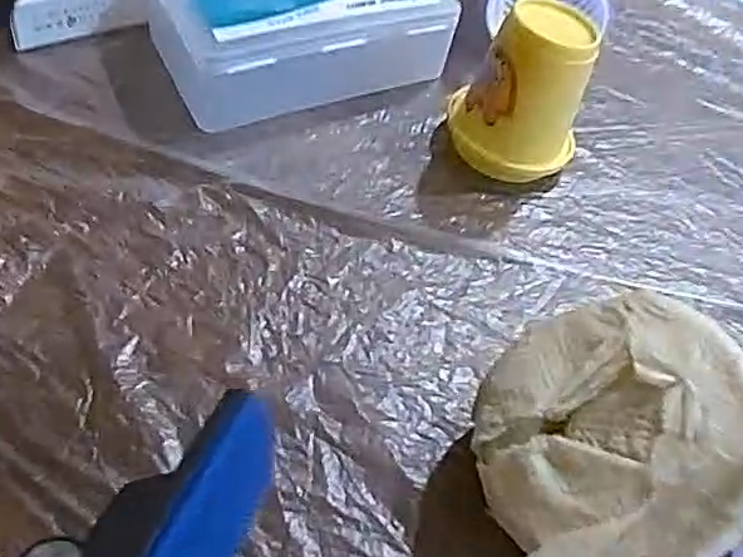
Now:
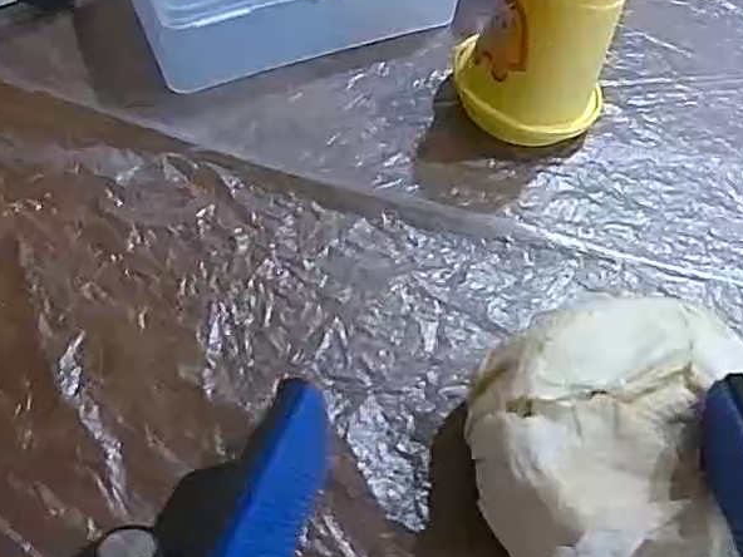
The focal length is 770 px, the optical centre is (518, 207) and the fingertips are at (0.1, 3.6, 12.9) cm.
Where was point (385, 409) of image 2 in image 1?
[405, 399]
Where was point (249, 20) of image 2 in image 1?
[274, 69]
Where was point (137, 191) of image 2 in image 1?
[176, 216]
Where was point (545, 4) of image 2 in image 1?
[532, 60]
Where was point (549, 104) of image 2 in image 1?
[533, 146]
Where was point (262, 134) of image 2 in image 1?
[284, 169]
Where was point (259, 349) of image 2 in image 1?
[294, 350]
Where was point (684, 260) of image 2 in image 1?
[648, 277]
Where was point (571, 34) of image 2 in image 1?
[553, 86]
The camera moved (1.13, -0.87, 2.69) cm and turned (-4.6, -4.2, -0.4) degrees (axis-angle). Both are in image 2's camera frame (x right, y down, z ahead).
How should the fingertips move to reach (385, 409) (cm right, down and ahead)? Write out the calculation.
Same point in image 1: (405, 399)
Lens distortion: small
Without the rotation = (405, 399) rotated by (4.6, 4.2, 0.4) degrees = (462, 333)
Shift in x = 462 − 385 = 77 px
Pixels from centre = 462 − 518 = -56 px
Depth = (focal length × move right − pixels from centre × move ahead) ÷ shift = (770 × 1.13 − (-56) × 2.69) ÷ 77 = (870.1 − (-150.64)) ÷ 77 = 1020.74 ÷ 77 = 13.3 cm
Right of the camera ≈ -2.4 cm
Down from the camera ≈ 3.6 cm
From the fingertips = (right, down, depth) − fingertips = (-2.4, 3.6, 13.3) − (0.1, 3.6, 12.9) = (-2.5, 0.0, 0.4) cm
Would closing now pinch that exact spot? maybe
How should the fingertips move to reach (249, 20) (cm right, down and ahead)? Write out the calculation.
Same point in image 1: (274, 69)
Lens distortion: noticeable, but triangulation still works here
Without the rotation = (274, 69) rotated by (4.6, 4.2, 0.4) degrees = (332, 6)
Shift in x = 332 − 249 = 83 px
Pixels from centre = 332 − 518 = -186 px
Depth = (focal length × move right − pixels from centre × move ahead) ÷ shift = (770 × 1.13 − (-186) × 2.69) ÷ 83 = (870.1 − (-500.34)) ÷ 83 = 1370.44 ÷ 83 = 16.5 cm
Right of the camera ≈ -6.2 cm
Down from the camera ≈ -4.3 cm
From the fingertips = (right, down, depth) − fingertips = (-6.2, -4.3, 16.5) − (0.1, 3.6, 12.9) = (-6.3, -7.9, 3.6) cm
Would closing now pinch that exact spot? no
